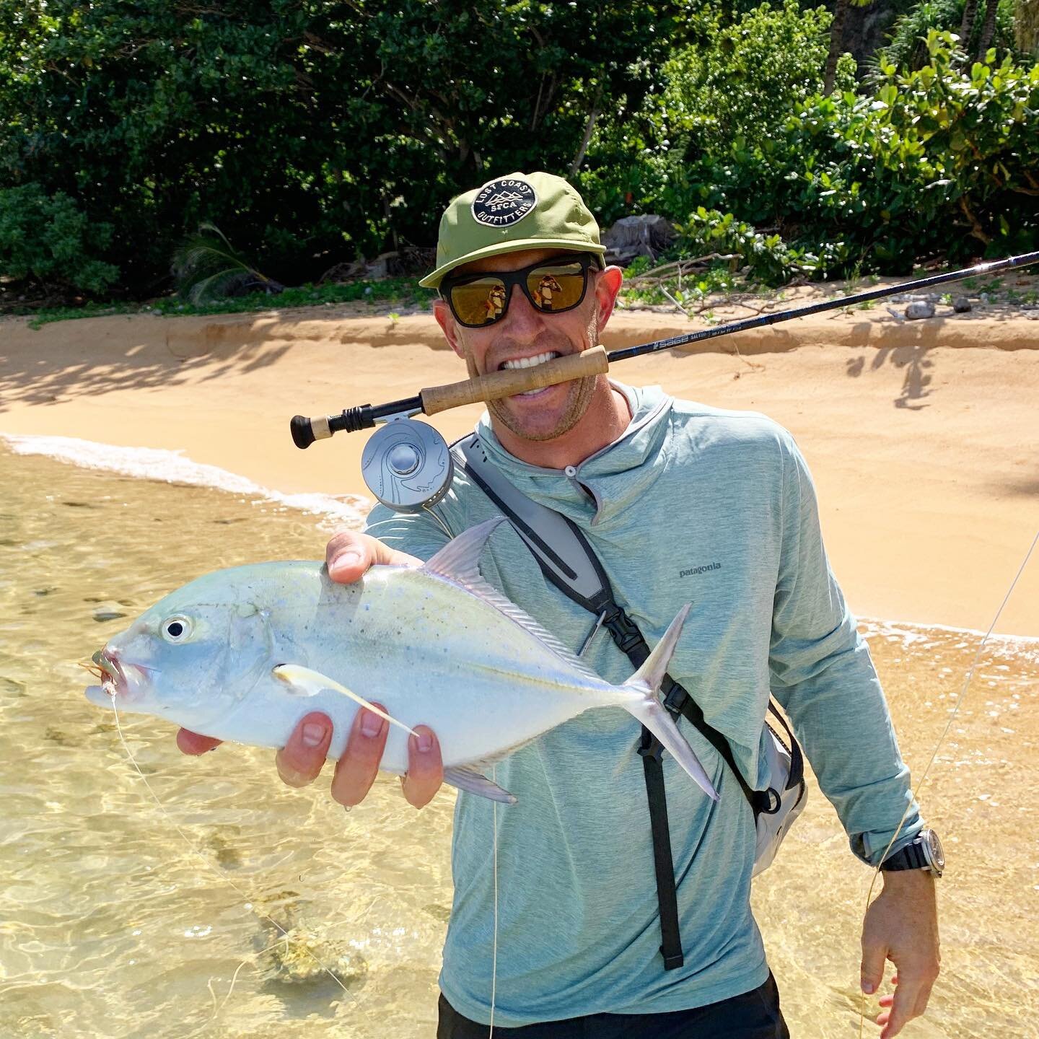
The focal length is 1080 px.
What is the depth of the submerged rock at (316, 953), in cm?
359.6
